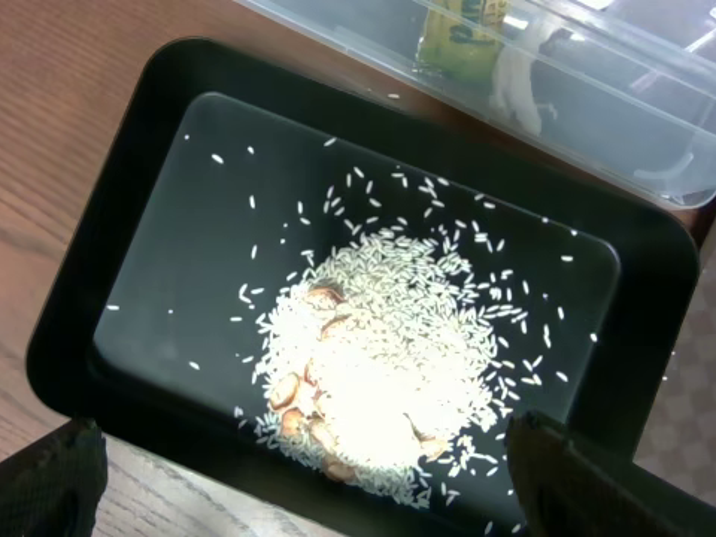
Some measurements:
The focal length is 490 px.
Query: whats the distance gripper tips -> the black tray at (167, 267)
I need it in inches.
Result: Around 7.2 inches.
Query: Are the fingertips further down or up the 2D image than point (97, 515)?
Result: Up.
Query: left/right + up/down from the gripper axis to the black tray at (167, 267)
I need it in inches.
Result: Left: 2.8 inches, then down: 1.6 inches.
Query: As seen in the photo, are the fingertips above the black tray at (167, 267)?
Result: No.
